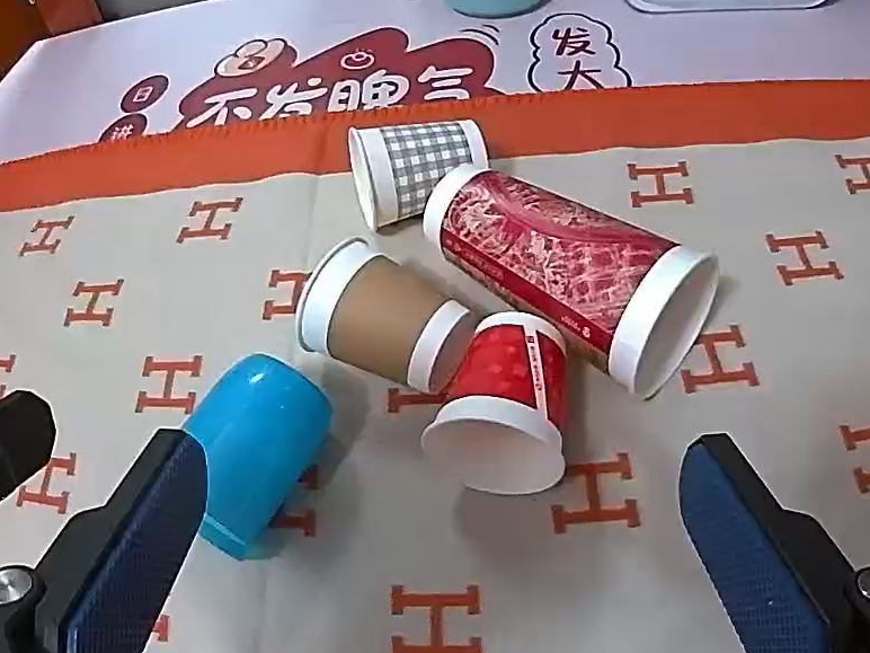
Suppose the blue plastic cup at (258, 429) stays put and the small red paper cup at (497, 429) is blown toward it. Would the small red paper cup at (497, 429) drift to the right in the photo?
No
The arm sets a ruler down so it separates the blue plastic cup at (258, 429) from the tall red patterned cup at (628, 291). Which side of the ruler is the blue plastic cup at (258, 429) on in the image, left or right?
Left
